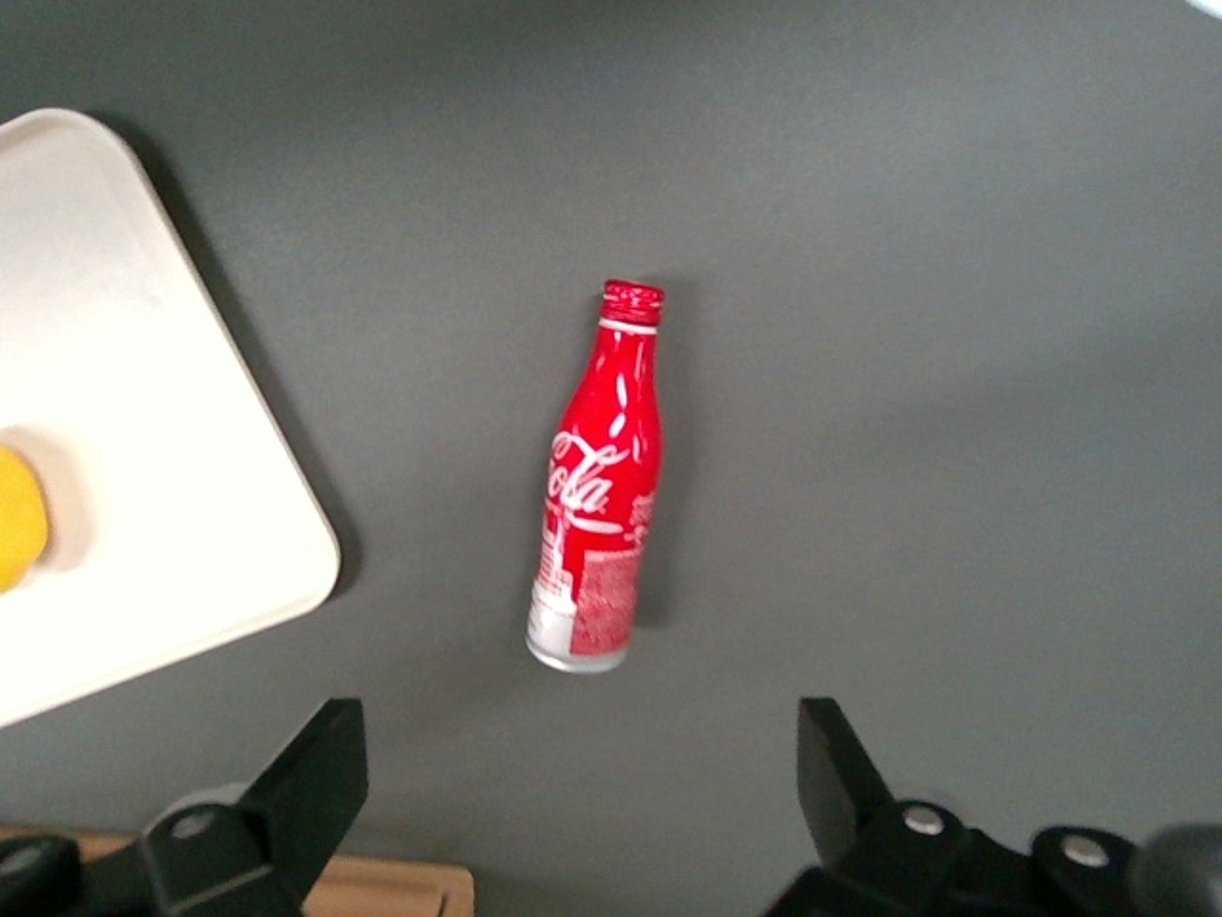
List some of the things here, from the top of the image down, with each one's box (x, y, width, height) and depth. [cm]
- white tray: [0, 109, 340, 617]; 39.2 cm
- red coca-cola bottle: [527, 281, 137, 391]; 32.7 cm
- yellow object: [0, 445, 50, 147]; 37.5 cm

